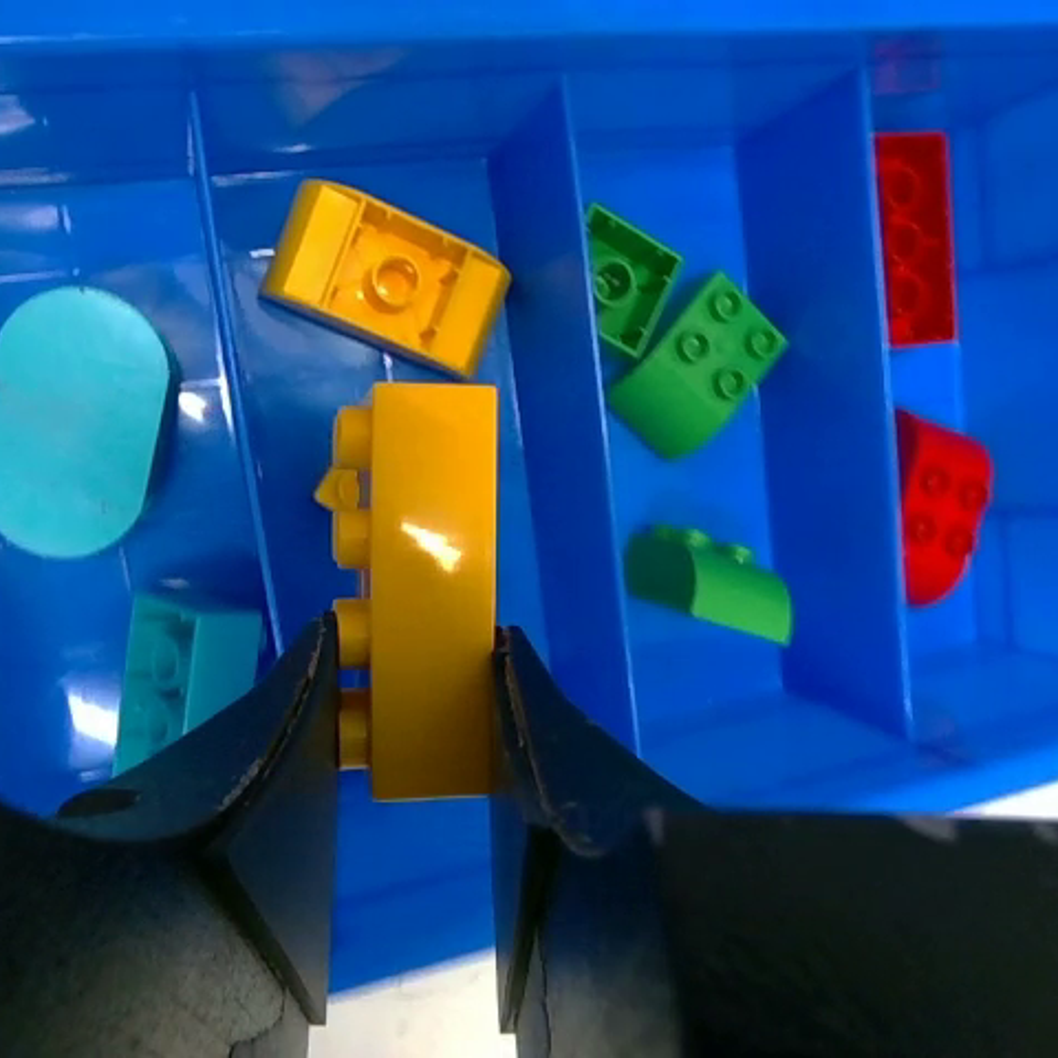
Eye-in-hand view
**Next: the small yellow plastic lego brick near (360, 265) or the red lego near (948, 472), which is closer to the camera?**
the small yellow plastic lego brick

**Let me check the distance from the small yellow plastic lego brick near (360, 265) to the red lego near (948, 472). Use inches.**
about 7.8 inches

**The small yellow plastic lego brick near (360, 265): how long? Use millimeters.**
about 60 millimeters

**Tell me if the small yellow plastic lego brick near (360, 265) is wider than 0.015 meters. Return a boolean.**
true

